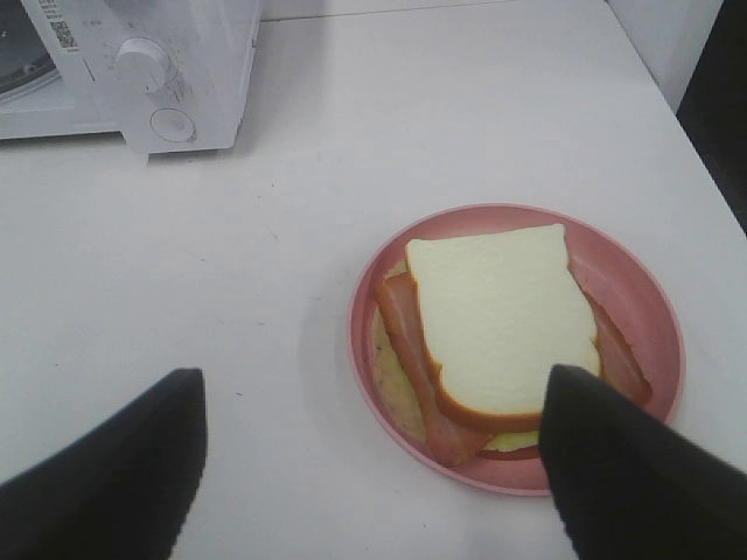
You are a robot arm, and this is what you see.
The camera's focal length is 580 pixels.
The sandwich at (502,321) appears at a camera distance of 34.9 cm.
The forward distance from the fingertips along the tool axis to the round pink plate at (636,293) is 25.3 cm.
In this image, the round pink plate at (636,293) sits on the gripper's right.
